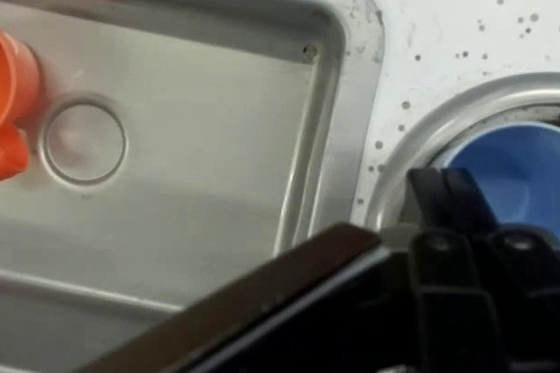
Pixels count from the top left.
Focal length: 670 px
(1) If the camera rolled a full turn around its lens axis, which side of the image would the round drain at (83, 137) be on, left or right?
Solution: Left.
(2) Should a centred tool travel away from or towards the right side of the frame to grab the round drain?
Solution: Away from.
